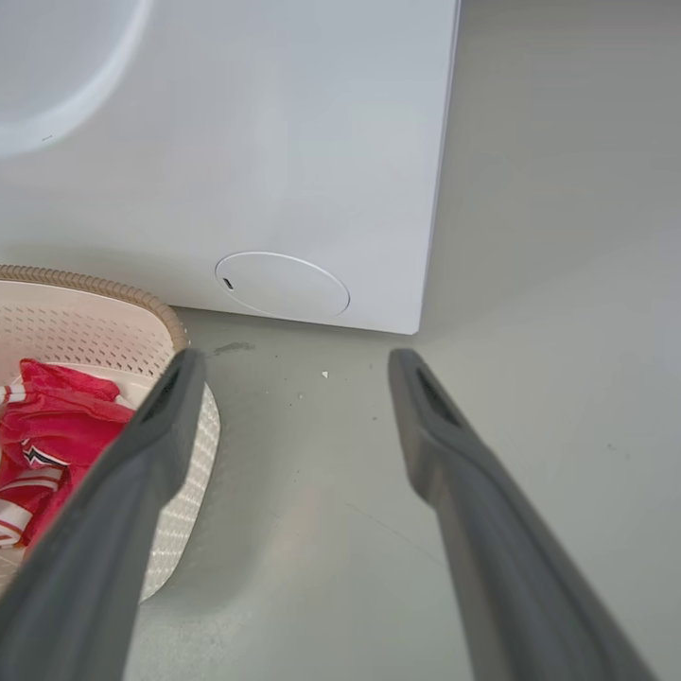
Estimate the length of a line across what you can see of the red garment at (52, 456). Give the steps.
True size ~ 16.6 cm
Opposite edges: (23, 545), (81, 373)
Size in the image = sqrt((81 - 23)**2 + (545 - 373)**2) = 182 px
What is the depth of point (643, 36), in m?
0.56
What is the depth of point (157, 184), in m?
0.30
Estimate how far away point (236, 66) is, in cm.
20.9
